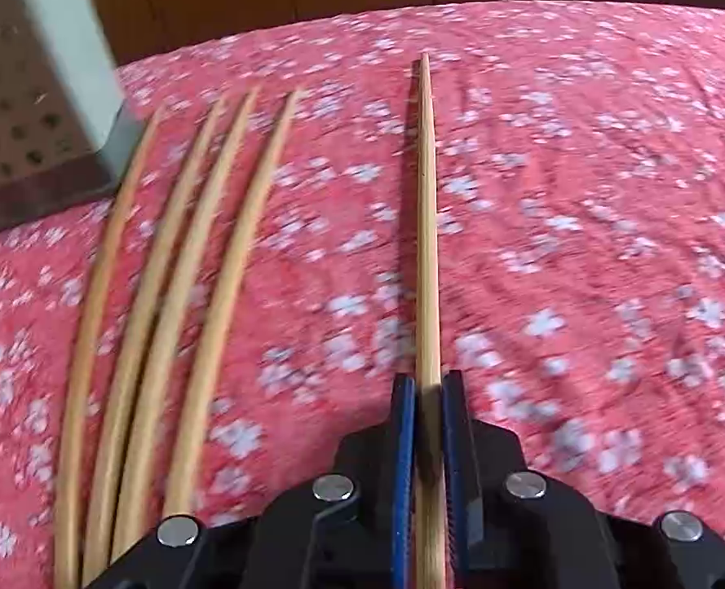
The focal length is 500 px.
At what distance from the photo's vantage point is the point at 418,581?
0.338ft

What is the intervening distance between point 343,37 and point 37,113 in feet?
0.595

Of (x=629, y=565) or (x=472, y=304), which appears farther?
(x=472, y=304)

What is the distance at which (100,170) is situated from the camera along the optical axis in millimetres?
203

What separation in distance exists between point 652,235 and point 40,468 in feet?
0.733

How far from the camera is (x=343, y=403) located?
0.136m

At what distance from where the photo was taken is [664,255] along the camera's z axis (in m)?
0.149

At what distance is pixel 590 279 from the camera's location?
0.149 metres

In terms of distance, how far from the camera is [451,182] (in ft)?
0.607

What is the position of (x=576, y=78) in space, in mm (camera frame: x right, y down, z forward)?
(107, -110, 223)

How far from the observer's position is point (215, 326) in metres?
0.153

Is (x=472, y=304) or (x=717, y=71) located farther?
(x=717, y=71)

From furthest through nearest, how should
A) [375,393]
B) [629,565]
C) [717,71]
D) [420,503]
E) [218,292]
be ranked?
[717,71], [218,292], [375,393], [420,503], [629,565]

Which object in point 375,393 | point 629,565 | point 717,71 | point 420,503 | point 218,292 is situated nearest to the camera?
point 629,565

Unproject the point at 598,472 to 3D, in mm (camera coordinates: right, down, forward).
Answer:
(58, 46, 112)

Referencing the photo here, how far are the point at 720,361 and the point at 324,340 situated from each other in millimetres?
120

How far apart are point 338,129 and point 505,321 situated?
4.72 inches

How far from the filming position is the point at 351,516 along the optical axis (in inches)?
3.09

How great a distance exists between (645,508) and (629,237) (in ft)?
0.310

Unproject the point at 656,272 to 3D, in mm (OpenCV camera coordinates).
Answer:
(96, -6, 146)

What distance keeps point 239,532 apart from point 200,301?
0.331ft

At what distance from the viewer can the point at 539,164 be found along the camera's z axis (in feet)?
0.609

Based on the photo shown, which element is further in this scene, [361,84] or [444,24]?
[444,24]
